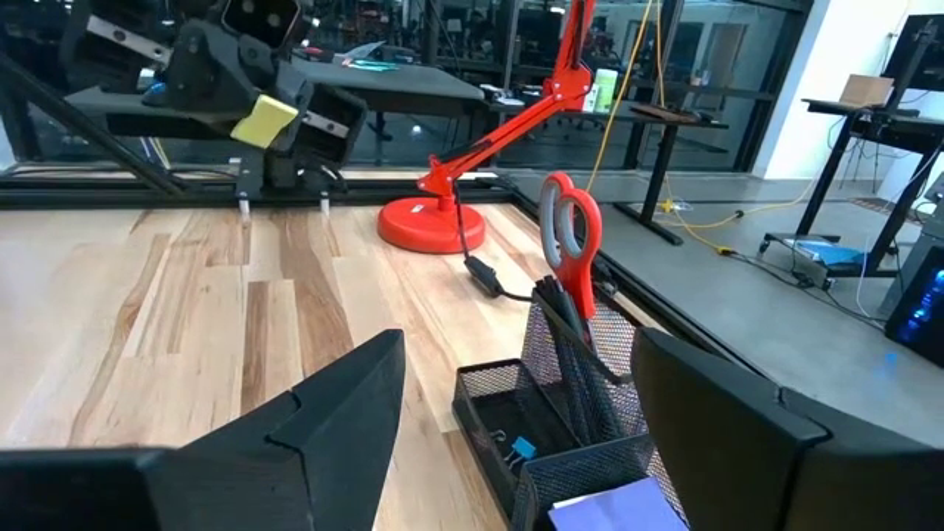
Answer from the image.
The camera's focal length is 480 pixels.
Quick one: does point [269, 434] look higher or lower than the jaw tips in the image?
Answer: lower
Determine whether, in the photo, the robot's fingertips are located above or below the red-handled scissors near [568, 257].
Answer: below
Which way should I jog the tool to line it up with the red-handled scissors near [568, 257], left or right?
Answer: right
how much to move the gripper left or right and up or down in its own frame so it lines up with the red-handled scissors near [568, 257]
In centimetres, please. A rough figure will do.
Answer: right by 5 cm, down by 6 cm
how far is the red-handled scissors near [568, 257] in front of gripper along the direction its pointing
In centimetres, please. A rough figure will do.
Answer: 23 cm
